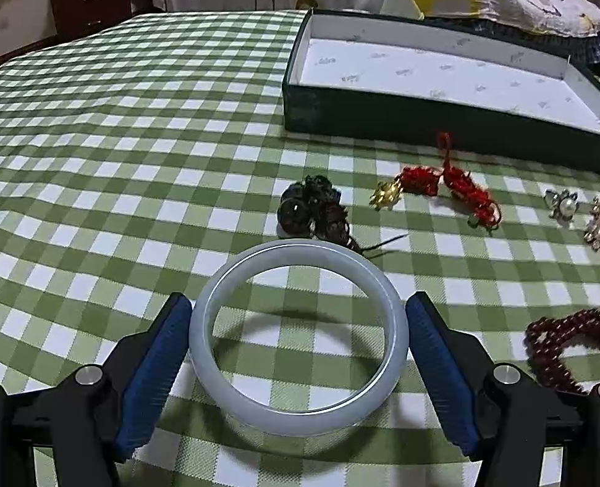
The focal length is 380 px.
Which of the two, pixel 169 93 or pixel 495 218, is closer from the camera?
pixel 495 218

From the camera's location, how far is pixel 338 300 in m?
0.157

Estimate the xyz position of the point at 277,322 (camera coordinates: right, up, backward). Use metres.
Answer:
(-0.009, -0.032, -0.150)

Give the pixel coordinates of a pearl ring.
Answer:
(561, 206)

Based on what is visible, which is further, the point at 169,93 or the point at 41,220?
the point at 169,93

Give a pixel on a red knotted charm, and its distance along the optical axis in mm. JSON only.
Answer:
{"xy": [452, 180], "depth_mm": 190}

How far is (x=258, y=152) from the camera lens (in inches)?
8.81

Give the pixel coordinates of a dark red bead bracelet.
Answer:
[590, 358]

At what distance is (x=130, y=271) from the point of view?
161mm

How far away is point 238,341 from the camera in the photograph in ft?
0.470

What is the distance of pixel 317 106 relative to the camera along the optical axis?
221 millimetres

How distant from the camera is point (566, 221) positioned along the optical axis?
19.3 centimetres

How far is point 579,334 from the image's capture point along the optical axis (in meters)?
0.139

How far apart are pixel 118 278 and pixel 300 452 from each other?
10.7cm

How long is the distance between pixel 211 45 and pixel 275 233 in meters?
0.276

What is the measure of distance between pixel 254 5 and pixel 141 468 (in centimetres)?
96.6

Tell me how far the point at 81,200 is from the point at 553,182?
0.300 m

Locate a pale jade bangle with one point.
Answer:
(297,337)

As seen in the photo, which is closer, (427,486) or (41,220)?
(427,486)

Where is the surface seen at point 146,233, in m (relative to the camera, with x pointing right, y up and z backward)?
(-0.076, 0.004, -0.177)

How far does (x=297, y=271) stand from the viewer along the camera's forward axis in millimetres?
167
